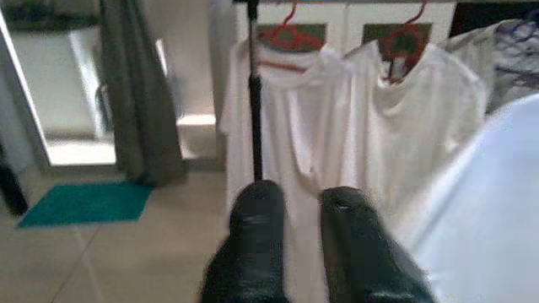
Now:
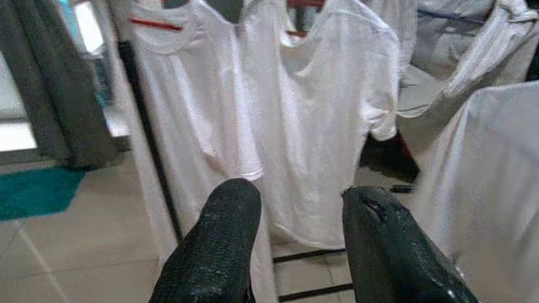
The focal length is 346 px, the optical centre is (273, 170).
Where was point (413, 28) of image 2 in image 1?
[491, 80]
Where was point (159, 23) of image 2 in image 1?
[284, 65]
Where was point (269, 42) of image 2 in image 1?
[363, 86]
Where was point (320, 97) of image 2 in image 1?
[406, 133]
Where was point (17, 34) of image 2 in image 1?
[123, 65]
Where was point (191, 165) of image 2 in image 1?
[288, 183]
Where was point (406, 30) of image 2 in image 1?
[484, 82]
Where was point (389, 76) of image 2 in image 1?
[475, 117]
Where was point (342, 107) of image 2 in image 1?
[425, 143]
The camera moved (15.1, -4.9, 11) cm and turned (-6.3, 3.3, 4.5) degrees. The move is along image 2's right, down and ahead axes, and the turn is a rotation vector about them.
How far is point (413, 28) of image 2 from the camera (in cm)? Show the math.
Same point in image 1: (491, 80)
Lens distortion: small
Corrected for the turn = (491, 80) rotated by (6.3, -3.3, -4.5) degrees = (462, 25)
Disparity in x = 462 − 413 = 49 px
Pixels from centre = 462 − 273 = 189 px
Depth = (focal length × move right − pixels from centre × move ahead) / disparity = (346 × 15.1 − 189 × 11) / 49 = (5224.6 − 2079) / 49 = 3145.6 / 49 = 64.2 cm
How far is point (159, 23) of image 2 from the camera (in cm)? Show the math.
Same point in image 1: (284, 65)
Lens distortion: small
Corrected for the turn = (284, 65) rotated by (6.3, -3.3, -4.5) degrees = (254, 22)
Disparity in x = 254 − 159 = 95 px
Pixels from centre = 254 − 273 = -19 px
Depth = (focal length × move right − pixels from centre × move ahead) / disparity = (346 × 15.1 − (-19) × 11) / 95 = (5224.6 − (-209)) / 95 = 5433.6 / 95 = 57.2 cm
